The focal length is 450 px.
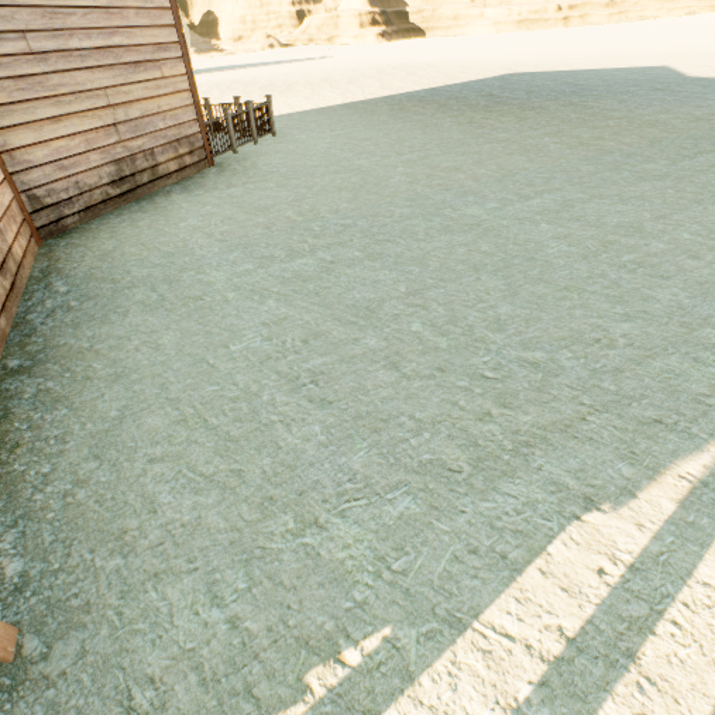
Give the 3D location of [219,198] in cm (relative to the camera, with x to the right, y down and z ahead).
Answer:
(-244, -283, 773)

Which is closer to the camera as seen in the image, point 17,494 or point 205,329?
point 17,494

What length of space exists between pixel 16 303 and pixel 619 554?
590cm

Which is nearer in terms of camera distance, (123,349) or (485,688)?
(485,688)

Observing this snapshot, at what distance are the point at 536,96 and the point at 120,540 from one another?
17199mm

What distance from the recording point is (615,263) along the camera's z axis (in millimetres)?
4843

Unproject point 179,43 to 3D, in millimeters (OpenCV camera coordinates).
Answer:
(-3429, -6074, 8211)

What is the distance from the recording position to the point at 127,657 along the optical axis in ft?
7.02

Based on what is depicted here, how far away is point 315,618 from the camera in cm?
222

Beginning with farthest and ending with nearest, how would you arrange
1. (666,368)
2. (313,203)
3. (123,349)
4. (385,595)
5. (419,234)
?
(313,203)
(419,234)
(123,349)
(666,368)
(385,595)

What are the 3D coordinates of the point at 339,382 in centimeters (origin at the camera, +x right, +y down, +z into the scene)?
(-15, 18, 356)

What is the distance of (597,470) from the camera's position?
109 inches

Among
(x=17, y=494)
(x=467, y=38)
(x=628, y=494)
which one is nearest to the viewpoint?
(x=628, y=494)

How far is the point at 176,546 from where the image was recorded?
8.38 ft

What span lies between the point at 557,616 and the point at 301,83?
27.9 meters

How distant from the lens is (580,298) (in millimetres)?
4322

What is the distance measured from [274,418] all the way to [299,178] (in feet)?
21.1

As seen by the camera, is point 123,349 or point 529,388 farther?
point 123,349

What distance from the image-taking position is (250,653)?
2.12 m

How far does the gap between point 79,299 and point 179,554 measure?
3698mm

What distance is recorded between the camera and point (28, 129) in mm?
6033

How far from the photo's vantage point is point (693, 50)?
24531mm

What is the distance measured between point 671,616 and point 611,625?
0.28 meters
